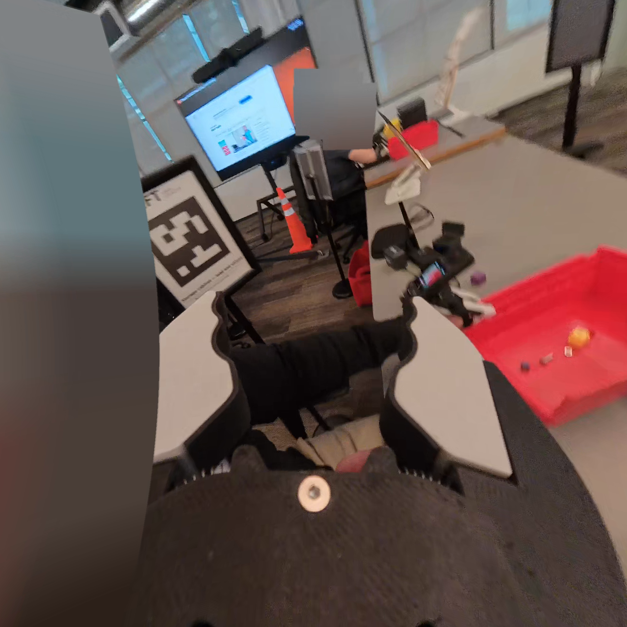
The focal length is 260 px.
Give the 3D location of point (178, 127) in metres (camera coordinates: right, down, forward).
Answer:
(-2.201, -3.019, 4.278)

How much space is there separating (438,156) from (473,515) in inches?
71.83

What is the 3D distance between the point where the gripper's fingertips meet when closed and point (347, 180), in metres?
2.098

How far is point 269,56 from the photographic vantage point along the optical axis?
8.903 ft

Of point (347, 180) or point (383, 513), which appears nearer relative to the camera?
point (383, 513)

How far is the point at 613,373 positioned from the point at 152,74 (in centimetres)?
579.8

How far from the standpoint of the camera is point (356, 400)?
138.4 cm

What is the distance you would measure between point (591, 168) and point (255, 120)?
327.7cm

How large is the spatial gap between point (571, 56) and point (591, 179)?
31.70 inches

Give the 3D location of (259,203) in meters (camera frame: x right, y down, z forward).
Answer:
(-0.768, -1.562, 3.740)

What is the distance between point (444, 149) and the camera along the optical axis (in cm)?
149.0

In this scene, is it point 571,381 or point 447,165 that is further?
point 447,165

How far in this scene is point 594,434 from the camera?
372 mm

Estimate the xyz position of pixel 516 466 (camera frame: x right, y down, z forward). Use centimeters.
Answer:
(4.5, 3.4, 5.8)

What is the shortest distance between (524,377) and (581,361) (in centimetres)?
8.9

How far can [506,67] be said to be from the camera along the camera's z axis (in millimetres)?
3454

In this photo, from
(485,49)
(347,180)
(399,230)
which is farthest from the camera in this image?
(485,49)

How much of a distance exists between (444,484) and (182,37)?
18.279 feet

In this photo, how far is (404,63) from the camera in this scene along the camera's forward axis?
12.110 ft

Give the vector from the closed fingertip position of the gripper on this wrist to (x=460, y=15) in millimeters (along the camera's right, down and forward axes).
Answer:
(1882, -3811, 3230)

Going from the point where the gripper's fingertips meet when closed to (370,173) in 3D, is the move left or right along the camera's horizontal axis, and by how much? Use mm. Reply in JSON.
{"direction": "right", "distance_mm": 374}

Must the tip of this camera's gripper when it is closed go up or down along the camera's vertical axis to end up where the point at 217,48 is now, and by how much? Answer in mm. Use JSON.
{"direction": "up", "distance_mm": 3699}

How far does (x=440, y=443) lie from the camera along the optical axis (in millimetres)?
62

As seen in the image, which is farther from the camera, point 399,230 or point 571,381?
point 399,230

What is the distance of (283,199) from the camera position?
9.217 feet

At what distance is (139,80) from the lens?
3.957 m

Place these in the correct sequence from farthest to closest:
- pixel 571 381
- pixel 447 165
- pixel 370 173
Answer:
pixel 370 173, pixel 447 165, pixel 571 381
